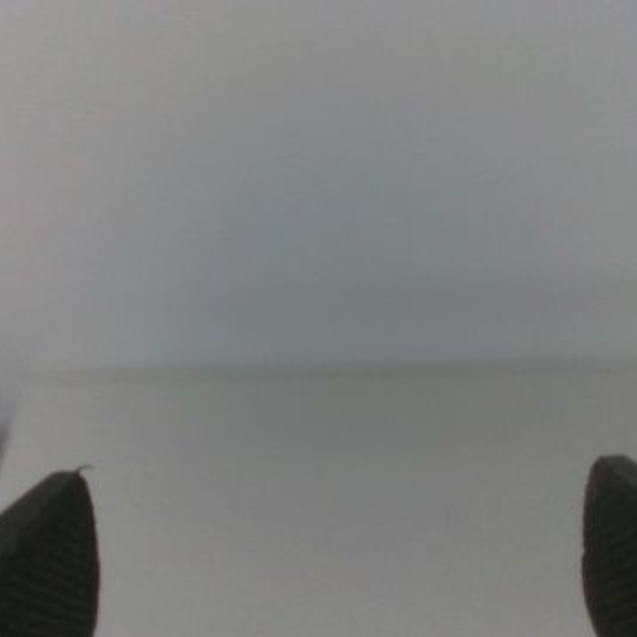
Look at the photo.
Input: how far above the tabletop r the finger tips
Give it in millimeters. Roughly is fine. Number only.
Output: 323
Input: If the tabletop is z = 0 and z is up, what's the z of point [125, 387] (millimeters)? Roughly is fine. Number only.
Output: 0
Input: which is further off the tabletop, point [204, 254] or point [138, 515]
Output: point [204, 254]
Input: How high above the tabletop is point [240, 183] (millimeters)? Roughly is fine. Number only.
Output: 158
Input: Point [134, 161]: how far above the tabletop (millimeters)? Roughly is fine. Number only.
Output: 176
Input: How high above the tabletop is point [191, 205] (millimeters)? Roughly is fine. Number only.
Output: 144
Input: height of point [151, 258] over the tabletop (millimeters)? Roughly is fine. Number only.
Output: 105
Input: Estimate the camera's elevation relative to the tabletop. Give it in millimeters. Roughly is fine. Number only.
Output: 425
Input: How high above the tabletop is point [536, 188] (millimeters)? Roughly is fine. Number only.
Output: 148
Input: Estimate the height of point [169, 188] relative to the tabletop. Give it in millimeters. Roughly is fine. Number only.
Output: 157
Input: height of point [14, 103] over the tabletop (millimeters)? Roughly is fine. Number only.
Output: 215
